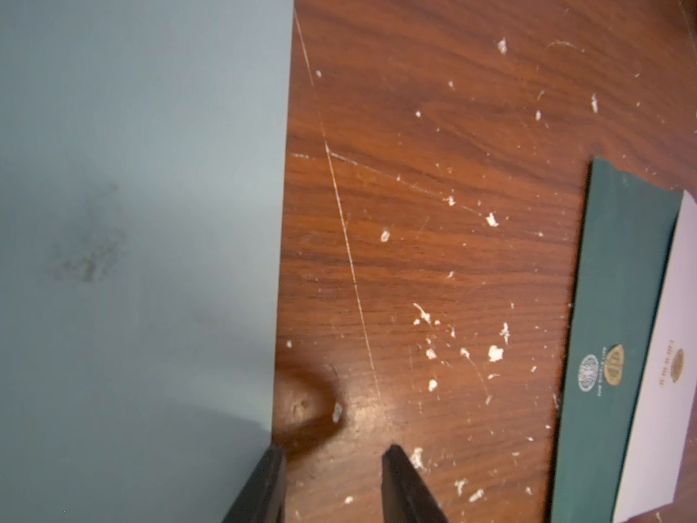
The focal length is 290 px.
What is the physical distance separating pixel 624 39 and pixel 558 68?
0.06m

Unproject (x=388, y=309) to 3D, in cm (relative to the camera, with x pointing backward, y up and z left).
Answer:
(-10.6, -1.7, -1.4)

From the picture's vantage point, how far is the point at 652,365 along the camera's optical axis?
0.21 meters

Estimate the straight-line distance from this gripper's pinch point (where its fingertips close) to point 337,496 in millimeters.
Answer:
19

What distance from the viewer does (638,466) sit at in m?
0.21

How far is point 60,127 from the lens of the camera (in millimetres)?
64

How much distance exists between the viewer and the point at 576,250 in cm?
16.4

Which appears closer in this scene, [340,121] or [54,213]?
[54,213]

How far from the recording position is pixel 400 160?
0.11 meters

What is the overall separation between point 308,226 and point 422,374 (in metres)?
0.07

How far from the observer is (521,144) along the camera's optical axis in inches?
5.52

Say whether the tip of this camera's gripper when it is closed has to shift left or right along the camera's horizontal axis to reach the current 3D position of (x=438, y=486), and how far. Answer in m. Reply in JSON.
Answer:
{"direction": "right", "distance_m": 0.044}

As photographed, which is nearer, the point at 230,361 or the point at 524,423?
the point at 230,361

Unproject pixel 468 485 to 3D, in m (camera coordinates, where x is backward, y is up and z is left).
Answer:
(-0.132, -0.097, -0.055)

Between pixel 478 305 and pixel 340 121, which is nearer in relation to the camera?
pixel 340 121

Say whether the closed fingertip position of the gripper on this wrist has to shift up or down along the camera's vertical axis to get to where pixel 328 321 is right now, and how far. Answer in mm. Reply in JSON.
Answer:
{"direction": "up", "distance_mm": 39}

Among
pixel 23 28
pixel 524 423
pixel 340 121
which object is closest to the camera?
pixel 23 28

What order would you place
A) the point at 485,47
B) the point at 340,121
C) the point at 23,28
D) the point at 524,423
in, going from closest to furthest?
1. the point at 23,28
2. the point at 340,121
3. the point at 485,47
4. the point at 524,423

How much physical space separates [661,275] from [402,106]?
0.740 feet

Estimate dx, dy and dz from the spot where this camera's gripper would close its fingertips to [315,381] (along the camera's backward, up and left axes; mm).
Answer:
(-2, 21, 5)

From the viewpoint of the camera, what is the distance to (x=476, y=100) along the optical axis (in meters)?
0.13

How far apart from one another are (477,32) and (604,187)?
4.30 inches

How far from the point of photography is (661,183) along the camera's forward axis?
0.20 metres

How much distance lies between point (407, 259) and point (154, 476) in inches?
3.90

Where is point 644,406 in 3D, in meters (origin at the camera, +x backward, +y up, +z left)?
(-0.213, -0.096, -0.209)

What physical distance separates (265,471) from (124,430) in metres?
0.04

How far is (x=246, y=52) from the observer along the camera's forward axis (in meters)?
0.08
